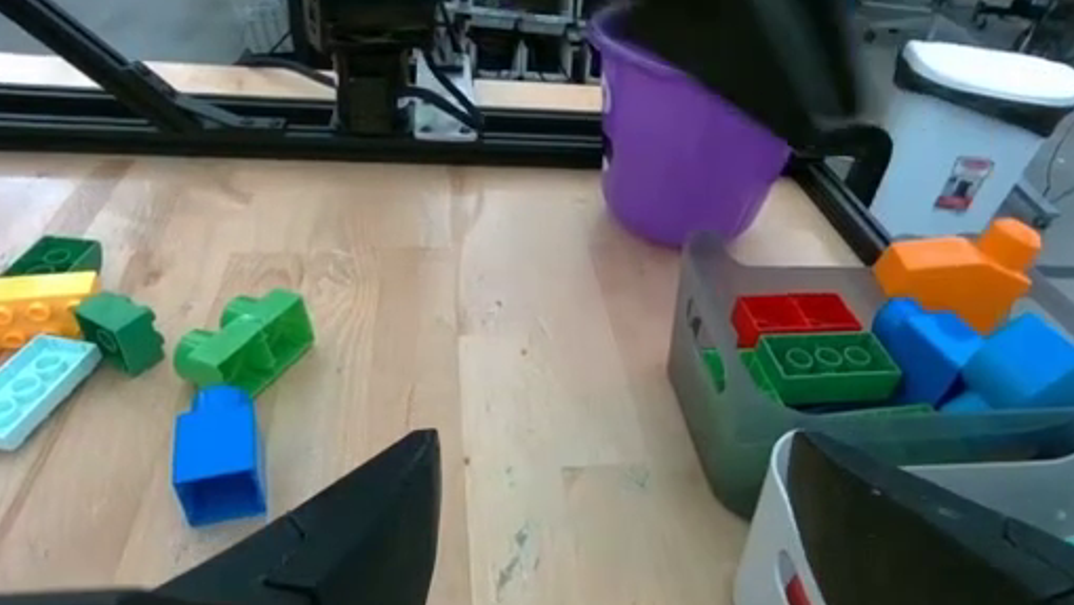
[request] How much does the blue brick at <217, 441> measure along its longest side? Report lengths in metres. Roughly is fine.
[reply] 0.06 m
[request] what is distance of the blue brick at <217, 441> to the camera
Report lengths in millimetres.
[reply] 281 mm
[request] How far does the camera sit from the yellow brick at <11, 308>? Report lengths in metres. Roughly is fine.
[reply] 0.33 m
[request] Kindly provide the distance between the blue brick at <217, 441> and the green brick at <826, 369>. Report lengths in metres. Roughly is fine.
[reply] 0.28 m
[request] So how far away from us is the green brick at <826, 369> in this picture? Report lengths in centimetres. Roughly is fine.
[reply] 33 cm
